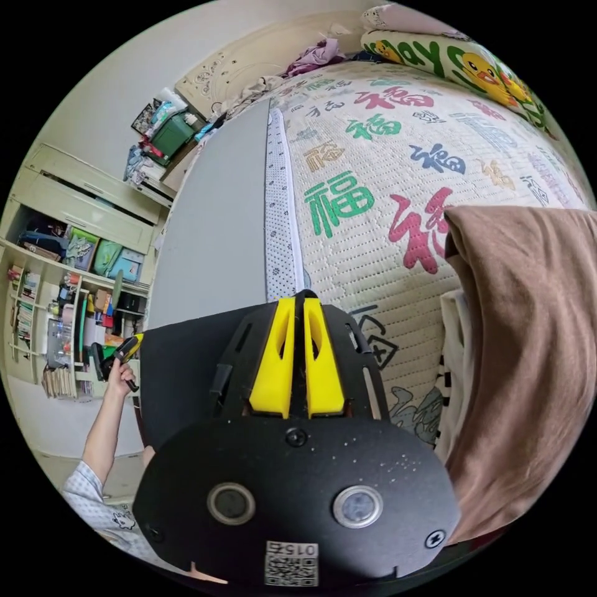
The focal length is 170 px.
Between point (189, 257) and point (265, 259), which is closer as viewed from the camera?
point (265, 259)

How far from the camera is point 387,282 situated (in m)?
0.188

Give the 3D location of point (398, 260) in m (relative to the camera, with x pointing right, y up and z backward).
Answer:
(0.126, 0.052, -0.185)

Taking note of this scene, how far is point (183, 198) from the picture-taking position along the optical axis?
0.594m

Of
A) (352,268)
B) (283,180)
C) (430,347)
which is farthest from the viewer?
(283,180)

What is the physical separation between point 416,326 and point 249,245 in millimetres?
289

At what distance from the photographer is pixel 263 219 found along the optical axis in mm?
297

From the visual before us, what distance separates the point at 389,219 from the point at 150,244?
303.7 centimetres

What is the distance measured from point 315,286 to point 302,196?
175 millimetres

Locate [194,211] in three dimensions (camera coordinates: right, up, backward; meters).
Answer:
(-0.338, 0.310, -0.472)

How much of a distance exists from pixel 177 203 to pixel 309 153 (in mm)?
697

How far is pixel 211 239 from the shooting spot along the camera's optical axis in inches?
14.54

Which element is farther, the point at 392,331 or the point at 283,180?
the point at 283,180

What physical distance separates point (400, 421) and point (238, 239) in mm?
392

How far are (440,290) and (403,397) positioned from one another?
0.129m

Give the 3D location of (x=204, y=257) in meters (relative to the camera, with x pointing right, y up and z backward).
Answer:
(-0.213, 0.108, -0.364)

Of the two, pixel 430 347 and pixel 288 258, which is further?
pixel 288 258

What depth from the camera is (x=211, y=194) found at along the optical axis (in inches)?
17.34

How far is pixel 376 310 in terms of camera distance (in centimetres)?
18.9

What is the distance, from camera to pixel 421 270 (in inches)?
6.69

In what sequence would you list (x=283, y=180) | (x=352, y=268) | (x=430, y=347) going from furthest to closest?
(x=283, y=180) > (x=352, y=268) > (x=430, y=347)

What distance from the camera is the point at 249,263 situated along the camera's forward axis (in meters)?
0.288

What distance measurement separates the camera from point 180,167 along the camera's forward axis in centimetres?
120.1
